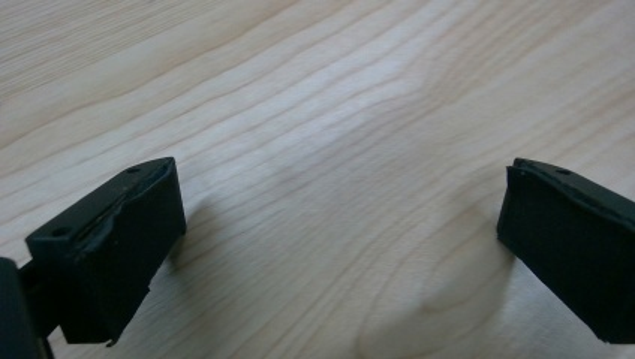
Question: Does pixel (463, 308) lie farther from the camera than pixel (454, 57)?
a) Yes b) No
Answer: b) No

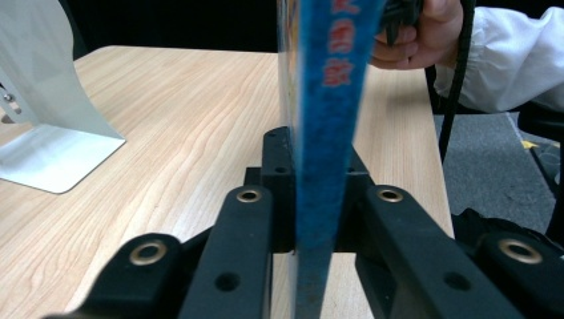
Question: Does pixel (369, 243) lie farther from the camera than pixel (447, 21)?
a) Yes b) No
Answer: b) No

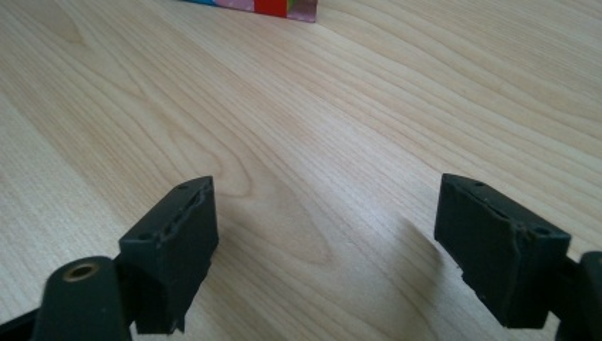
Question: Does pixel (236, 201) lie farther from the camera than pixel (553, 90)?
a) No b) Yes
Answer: a) No

